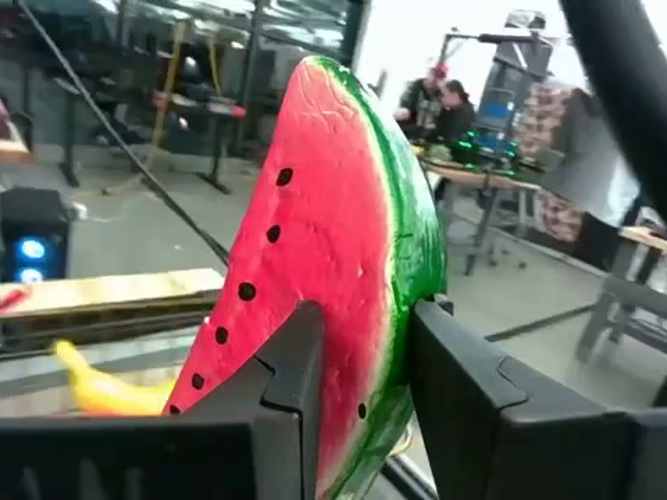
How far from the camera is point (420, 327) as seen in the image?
94 millimetres

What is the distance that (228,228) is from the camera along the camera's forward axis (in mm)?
3294

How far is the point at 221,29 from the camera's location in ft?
13.880

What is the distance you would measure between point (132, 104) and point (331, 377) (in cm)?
443.3

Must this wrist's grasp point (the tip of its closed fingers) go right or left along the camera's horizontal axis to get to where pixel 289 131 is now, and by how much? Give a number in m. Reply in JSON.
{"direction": "left", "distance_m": 0.022}

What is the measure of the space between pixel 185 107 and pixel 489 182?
270.6 cm

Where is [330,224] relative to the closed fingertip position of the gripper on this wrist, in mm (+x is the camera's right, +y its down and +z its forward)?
(-11, -24, 2)

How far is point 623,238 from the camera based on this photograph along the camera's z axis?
2.465 m

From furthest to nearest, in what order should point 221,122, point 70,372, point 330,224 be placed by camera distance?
1. point 221,122
2. point 70,372
3. point 330,224

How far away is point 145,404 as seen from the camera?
13.99 inches

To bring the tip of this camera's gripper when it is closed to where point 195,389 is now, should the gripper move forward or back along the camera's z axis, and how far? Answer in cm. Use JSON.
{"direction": "forward", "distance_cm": 2.0}

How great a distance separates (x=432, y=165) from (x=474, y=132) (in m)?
0.609

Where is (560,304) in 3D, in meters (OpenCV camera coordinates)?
(1.675, 0.404, 3.336)

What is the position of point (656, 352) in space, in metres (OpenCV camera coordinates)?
(2.081, 0.658, 2.901)

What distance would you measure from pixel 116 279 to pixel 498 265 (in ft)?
12.111

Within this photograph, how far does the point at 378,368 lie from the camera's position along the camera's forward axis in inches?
3.77

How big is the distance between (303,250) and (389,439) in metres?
0.049

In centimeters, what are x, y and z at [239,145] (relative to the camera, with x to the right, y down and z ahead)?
(-100.7, -112.7, 485.4)

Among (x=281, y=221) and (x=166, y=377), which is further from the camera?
(x=166, y=377)

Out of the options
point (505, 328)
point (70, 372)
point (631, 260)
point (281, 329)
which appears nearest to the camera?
point (281, 329)

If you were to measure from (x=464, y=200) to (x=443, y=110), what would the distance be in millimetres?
736

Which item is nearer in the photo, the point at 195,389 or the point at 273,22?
the point at 195,389

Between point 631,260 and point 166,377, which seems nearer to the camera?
point 166,377

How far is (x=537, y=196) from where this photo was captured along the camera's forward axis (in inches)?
152.18

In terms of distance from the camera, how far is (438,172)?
117.65 inches

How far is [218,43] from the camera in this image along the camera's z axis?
4260 mm

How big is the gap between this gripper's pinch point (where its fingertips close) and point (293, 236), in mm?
30
